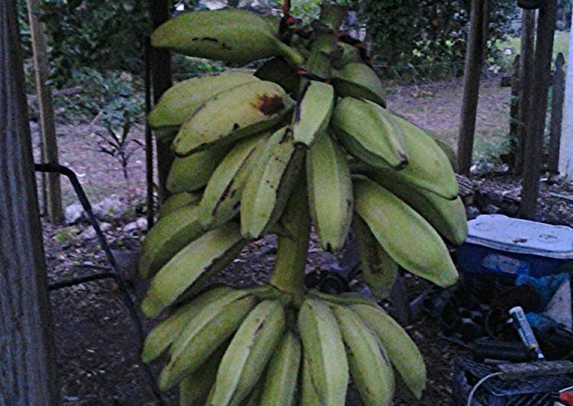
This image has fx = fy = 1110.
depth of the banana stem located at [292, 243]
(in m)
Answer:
Approximately 1.26 m
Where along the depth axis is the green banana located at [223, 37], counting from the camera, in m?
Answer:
Approximately 1.22 m
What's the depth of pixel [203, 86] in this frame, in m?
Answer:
Approximately 1.21 m
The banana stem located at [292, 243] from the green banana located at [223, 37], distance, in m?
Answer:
Approximately 0.24 m
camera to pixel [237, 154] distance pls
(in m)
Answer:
Approximately 1.19 m
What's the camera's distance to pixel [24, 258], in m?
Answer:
Approximately 1.11 m
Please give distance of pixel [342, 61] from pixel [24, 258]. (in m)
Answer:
Approximately 0.40 m
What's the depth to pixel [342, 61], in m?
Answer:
Approximately 1.22 m
